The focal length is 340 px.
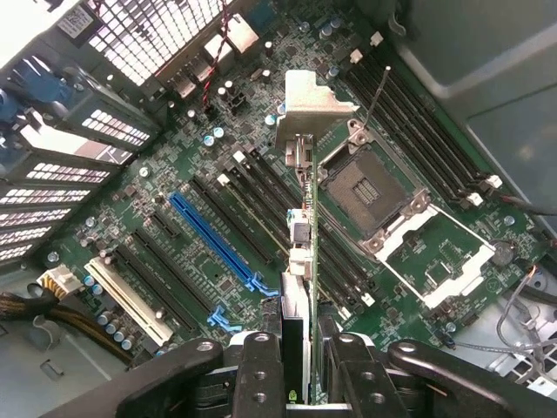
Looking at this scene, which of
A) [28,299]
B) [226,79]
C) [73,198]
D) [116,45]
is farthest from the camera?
[226,79]

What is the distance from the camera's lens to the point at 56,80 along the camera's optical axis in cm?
15.1

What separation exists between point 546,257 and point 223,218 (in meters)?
0.28

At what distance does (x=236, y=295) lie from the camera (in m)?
0.28

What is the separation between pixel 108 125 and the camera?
199 mm

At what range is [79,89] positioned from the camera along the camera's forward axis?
0.16 m

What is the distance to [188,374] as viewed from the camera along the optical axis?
3.52 inches

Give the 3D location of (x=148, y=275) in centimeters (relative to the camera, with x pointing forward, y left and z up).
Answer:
(27.2, 10.3, -5.0)

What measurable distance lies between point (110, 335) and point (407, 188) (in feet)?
0.88

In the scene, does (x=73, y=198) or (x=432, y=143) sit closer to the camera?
(x=73, y=198)

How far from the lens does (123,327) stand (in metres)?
0.28

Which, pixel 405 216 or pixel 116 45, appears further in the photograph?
pixel 405 216

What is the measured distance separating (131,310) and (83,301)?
0.153ft

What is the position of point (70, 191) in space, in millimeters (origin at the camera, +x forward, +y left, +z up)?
(231, 141, 15)

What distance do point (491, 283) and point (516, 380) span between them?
88mm

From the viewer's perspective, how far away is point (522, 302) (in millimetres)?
305

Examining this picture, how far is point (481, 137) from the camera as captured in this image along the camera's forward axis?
10.42 inches

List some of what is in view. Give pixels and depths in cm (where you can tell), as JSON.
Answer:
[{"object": "empty CPU socket", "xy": [370, 186], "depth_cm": 27.5}, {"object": "gpu", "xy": [301, 287]}]
